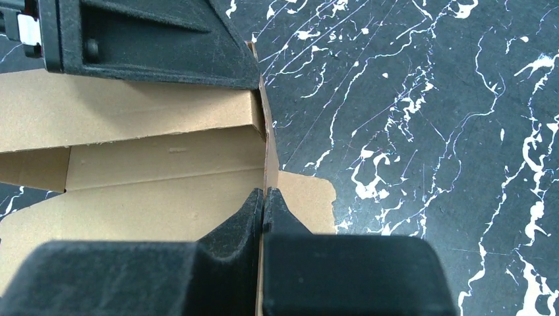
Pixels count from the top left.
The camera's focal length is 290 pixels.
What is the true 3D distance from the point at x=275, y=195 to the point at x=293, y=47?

Around 177 mm.

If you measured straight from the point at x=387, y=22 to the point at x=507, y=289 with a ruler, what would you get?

Around 233 mm.

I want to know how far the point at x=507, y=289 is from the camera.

Around 193 mm.

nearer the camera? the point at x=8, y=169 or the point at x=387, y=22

The point at x=8, y=169.

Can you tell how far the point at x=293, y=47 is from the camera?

Around 259 mm.

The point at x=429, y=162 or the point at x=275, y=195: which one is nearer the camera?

The point at x=275, y=195.

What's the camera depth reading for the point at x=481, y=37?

Around 249 mm.

